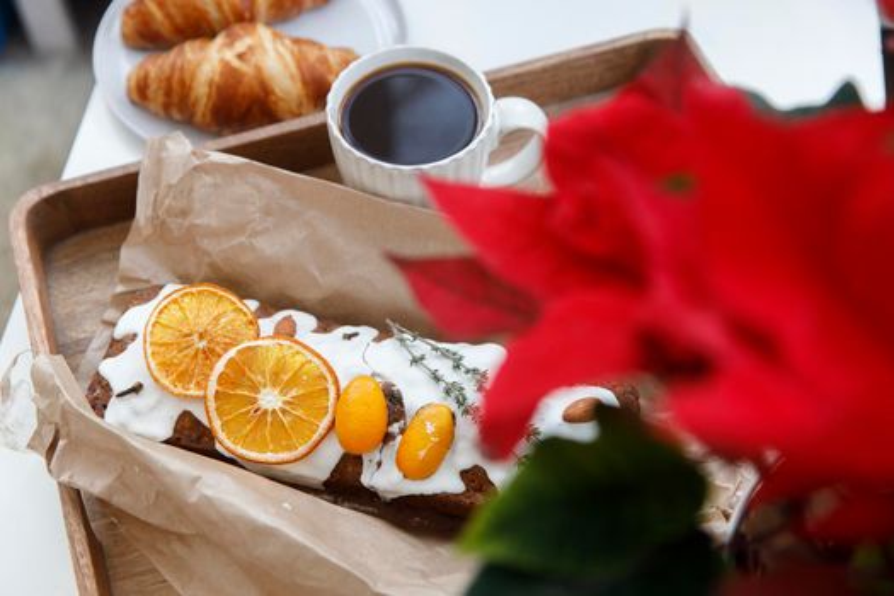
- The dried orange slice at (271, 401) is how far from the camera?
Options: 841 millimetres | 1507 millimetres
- 841 millimetres
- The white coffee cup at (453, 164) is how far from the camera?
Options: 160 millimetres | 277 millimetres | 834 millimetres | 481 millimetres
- 834 millimetres
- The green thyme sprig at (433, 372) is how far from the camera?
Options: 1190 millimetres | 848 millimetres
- 848 millimetres
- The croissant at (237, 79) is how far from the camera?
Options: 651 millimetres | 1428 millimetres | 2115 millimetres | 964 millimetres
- 964 millimetres
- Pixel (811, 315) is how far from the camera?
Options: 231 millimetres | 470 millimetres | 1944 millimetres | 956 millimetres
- 470 millimetres
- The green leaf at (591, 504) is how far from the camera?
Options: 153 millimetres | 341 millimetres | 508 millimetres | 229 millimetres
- 508 millimetres
